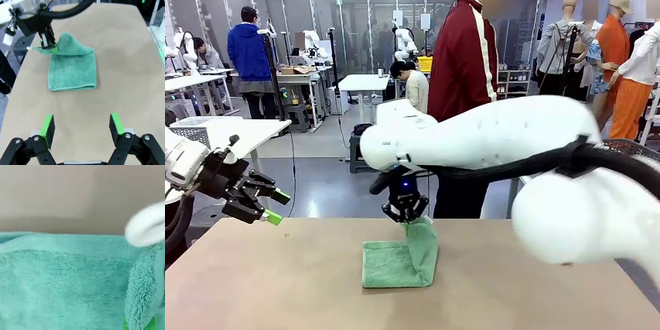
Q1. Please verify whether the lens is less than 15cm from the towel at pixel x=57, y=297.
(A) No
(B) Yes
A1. A

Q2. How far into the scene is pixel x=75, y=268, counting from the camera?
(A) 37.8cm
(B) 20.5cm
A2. B

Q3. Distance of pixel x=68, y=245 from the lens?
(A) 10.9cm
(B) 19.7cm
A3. B

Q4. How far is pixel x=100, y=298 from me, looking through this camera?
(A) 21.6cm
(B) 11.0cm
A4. A

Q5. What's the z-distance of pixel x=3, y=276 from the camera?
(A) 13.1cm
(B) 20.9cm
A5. B

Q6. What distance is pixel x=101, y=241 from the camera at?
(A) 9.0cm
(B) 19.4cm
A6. B

